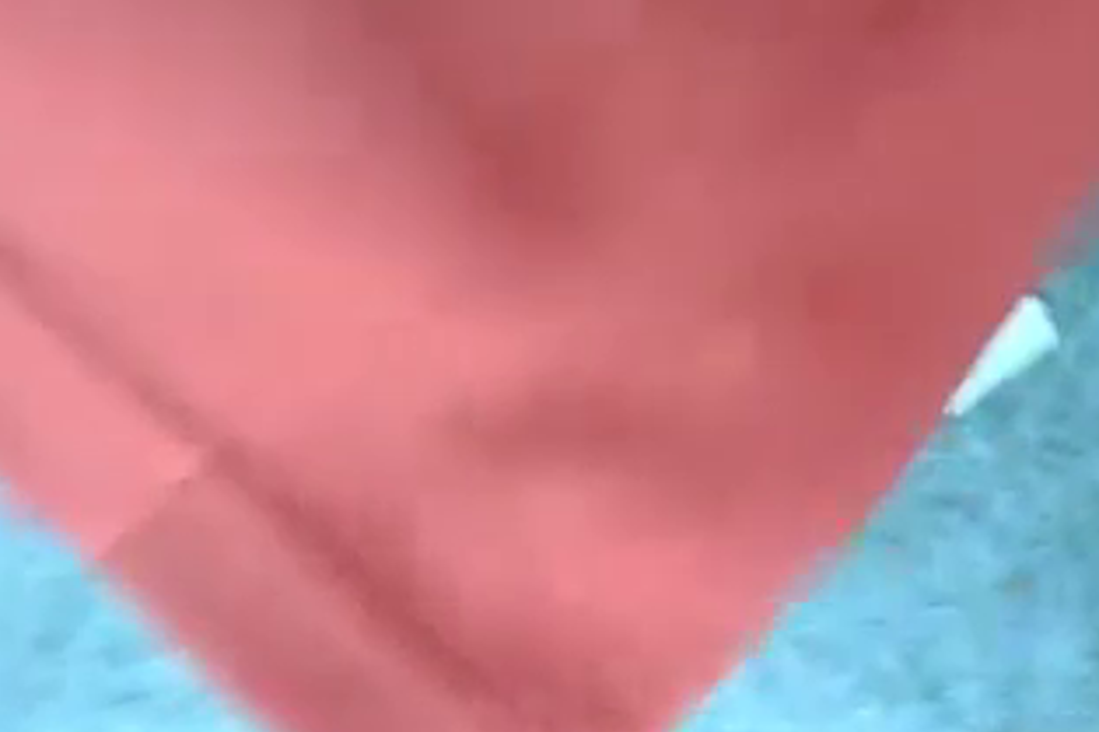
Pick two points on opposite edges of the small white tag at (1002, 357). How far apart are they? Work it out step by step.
Physical size: about 1.5 cm
Edge pixels: (948, 413), (1049, 311)
Apparent size = sqrt((1049 - 948)^2 + (413 - 311)^2) = 144 px
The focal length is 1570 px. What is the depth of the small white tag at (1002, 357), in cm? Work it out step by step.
Depth = focal length * physical size / apparent size = 1570 * 1.5 / 144 = 16.4 cm
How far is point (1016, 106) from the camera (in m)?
0.158
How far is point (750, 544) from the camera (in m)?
0.181
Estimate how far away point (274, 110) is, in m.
0.154
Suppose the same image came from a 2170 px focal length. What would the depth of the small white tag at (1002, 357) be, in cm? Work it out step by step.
Depth = focal length * physical size / apparent size = 2170 * 1.5 / 144 = 22.6 cm
